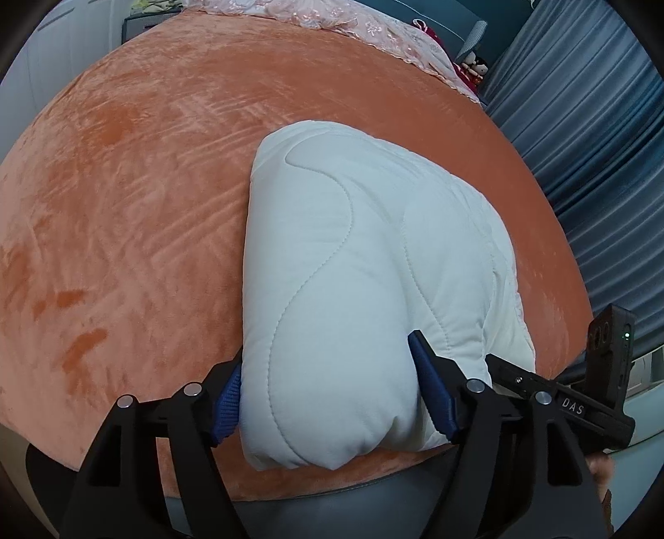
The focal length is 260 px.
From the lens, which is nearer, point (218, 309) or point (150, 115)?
point (218, 309)

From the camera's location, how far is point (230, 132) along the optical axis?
0.284 meters

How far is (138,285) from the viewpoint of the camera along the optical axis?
16.8 cm

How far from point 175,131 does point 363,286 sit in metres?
0.322

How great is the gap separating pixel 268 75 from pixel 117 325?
1.640ft

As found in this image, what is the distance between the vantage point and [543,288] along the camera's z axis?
0.420 meters

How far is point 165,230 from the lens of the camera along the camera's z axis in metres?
0.198

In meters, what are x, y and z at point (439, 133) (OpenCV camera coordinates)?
(0.267, -0.338, 0.533)

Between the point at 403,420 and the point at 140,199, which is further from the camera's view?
the point at 140,199

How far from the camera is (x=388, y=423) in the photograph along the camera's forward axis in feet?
0.279

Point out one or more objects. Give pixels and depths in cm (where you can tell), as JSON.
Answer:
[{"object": "white quilted garment", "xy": [353, 248], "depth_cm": 12.0}, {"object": "orange velvet bed", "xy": [145, 207], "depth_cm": 19.8}, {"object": "blue curtain", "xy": [601, 165]}]

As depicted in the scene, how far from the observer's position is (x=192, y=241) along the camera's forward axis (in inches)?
8.07

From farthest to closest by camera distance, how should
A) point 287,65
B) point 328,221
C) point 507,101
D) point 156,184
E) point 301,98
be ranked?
point 507,101 > point 287,65 > point 301,98 > point 156,184 > point 328,221

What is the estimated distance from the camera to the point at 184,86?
0.982ft

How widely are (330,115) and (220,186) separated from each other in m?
0.252

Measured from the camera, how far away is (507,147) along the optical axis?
862 millimetres

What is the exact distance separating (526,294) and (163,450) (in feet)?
1.805

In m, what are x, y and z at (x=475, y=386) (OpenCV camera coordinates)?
(0.049, 0.040, 0.070)
